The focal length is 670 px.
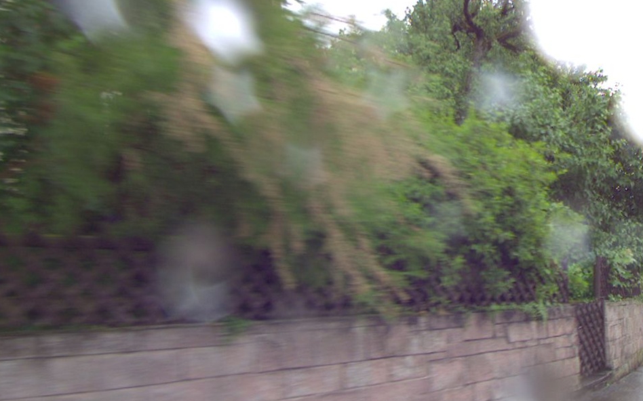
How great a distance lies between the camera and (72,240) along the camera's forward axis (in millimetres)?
3838

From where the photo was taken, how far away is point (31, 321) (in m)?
3.86

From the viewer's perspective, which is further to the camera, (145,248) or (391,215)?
(391,215)

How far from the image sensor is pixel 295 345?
4.57 m

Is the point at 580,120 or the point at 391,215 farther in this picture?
the point at 580,120

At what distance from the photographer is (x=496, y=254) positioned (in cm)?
626

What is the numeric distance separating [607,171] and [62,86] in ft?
29.1

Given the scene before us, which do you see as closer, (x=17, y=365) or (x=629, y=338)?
(x=17, y=365)

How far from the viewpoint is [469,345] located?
5901 millimetres

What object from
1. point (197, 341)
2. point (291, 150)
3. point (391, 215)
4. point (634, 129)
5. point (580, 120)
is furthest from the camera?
point (580, 120)

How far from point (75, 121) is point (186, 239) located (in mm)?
1081

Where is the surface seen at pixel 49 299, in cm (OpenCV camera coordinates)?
(-147, 53, 379)

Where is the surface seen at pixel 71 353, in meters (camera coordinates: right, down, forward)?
(-1.33, 0.80, 3.69)

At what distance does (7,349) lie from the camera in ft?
11.5

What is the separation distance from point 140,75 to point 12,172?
4.03ft

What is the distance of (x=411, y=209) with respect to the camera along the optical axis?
5.29m

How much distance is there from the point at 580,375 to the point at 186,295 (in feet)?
16.9

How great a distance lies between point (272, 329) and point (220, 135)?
1.86 meters

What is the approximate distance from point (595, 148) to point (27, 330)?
801cm

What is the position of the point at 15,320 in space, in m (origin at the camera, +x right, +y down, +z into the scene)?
(-1.60, 0.61, 3.66)

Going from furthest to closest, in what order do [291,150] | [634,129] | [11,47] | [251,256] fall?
[634,129] → [251,256] → [291,150] → [11,47]

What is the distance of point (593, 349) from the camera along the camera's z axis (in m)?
8.48

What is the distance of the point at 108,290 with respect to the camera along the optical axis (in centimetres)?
392
